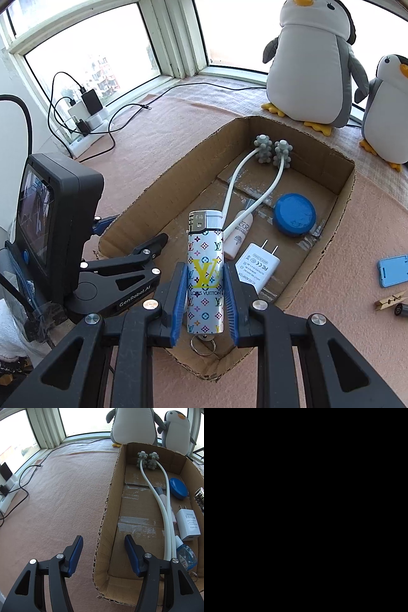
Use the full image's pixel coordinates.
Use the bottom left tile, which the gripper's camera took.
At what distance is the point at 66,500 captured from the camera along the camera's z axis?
182mm

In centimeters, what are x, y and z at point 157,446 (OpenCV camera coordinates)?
(12.5, -14.5, 15.7)

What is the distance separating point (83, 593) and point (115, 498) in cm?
13.8

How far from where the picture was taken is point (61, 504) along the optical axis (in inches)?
7.02

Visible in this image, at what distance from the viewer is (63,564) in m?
0.07

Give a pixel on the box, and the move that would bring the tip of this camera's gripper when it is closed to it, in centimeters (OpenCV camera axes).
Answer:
(105, 517), offset (0.1, -3.1, -4.3)

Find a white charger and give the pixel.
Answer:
(187, 525)

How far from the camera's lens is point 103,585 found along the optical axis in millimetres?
70

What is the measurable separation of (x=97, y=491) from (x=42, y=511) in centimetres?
12.5

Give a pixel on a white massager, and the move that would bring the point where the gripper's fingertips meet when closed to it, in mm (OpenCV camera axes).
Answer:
[166,528], offset (81, -15, -26)

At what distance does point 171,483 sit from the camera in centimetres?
14.6

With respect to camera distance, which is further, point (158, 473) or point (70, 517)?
point (158, 473)

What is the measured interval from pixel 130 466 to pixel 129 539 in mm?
180

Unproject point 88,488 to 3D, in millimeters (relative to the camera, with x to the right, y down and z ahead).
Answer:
(-28, -44, 192)

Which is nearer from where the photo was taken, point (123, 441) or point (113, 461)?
point (113, 461)

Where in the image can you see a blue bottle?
(185, 554)

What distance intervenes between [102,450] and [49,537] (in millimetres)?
310

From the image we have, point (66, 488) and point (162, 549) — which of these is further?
point (66, 488)

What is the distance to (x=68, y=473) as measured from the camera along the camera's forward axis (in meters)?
0.23

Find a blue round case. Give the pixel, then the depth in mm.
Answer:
(178,488), 140 mm

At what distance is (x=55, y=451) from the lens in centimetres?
36.0

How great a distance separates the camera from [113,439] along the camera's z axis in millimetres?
296
